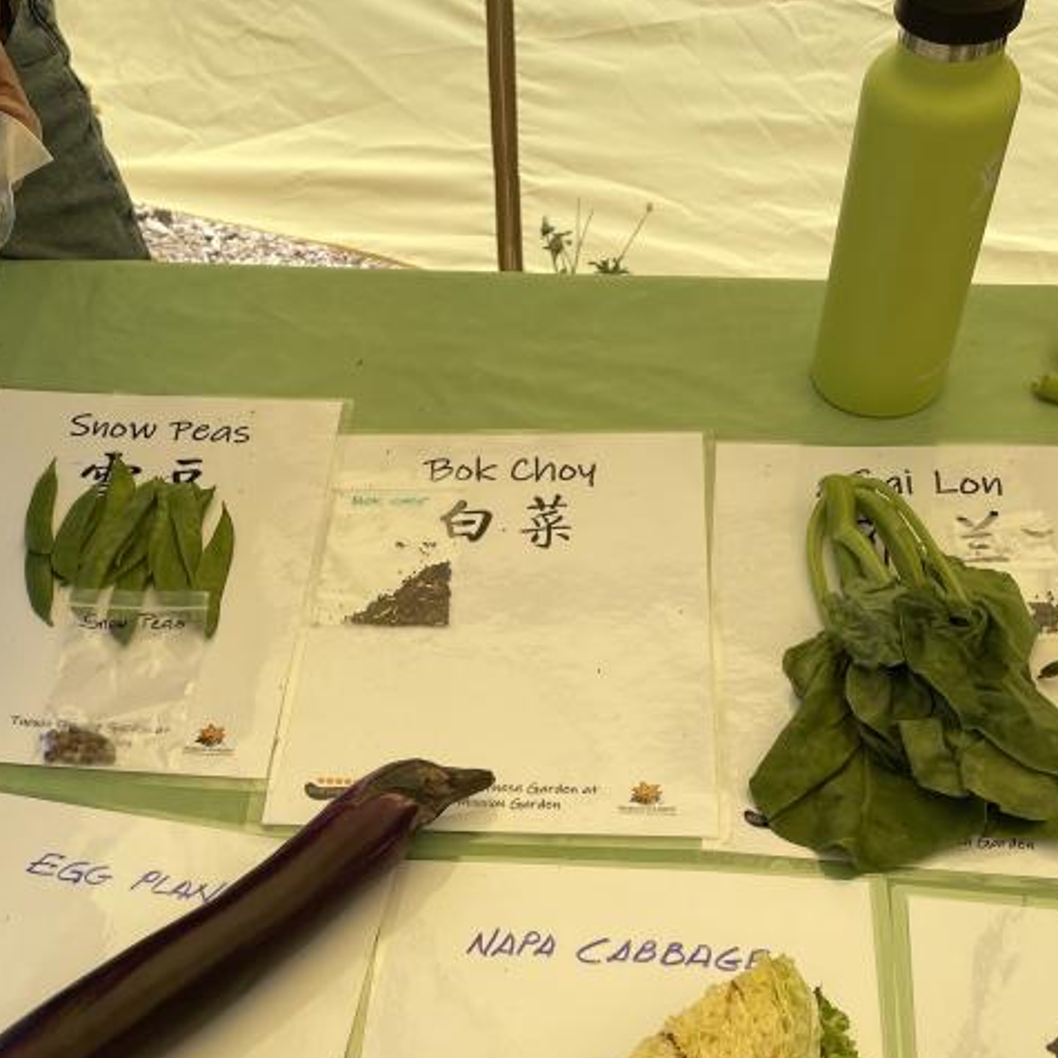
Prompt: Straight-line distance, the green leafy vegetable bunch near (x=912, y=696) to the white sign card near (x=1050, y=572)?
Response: 13.4 cm.

